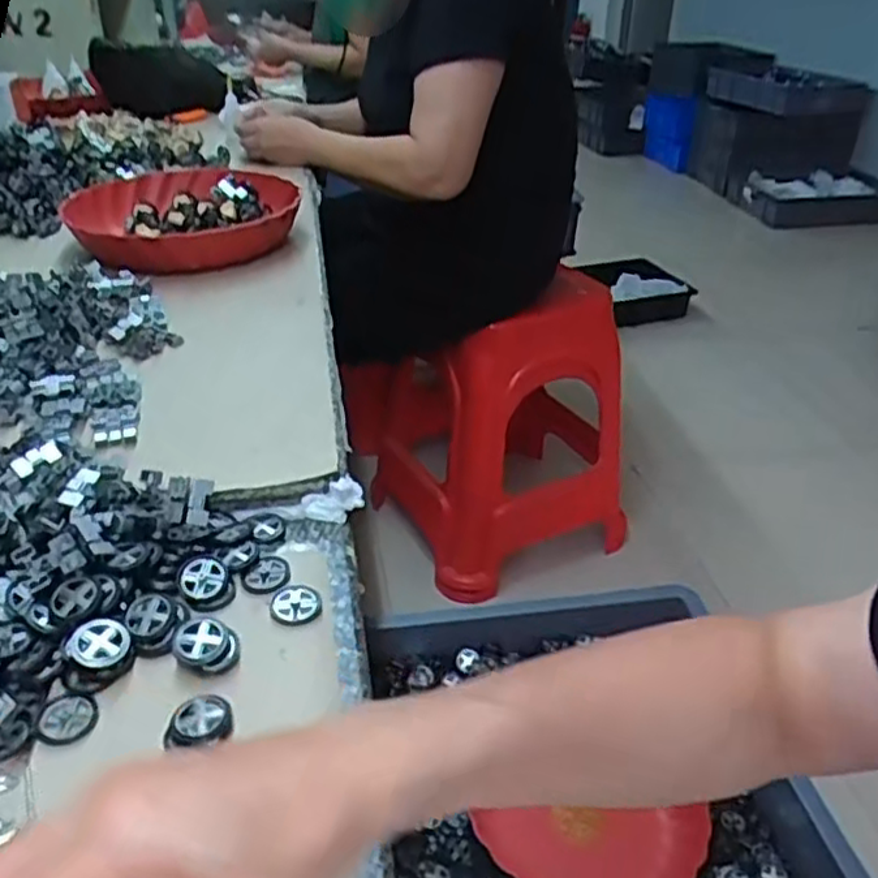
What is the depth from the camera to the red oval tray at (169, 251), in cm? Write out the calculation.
Edges: (62, 222), (301, 201)
Physical span parallel to the image plane ≈ 25.5 cm
Span in pixels = √((301 − 62)² + (222 − 201)²) = 240 px
Focal length ≈ 820 px
Distance from the camera = focal length × physical span ÷ span in pixels = 820 × 25.5 ÷ 240 = 87.1 cm
